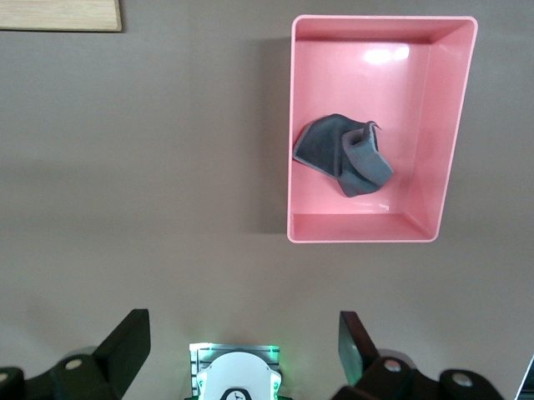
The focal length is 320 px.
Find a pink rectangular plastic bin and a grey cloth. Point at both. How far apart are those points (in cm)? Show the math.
Pink rectangular plastic bin: at (394, 71), depth ≈ 52.3 cm
Grey cloth: at (336, 145), depth ≈ 54.5 cm
Gap across the image ≈ 14.9 cm
Depth gap = 54.5 - 52.3 = 2.2 cm
Total distance = √(gap across the image² + depth gap²) = √(14.9² + 2.2²) = 15.1 cm
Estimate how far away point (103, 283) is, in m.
0.647
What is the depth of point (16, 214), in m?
0.595
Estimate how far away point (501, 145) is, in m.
0.564
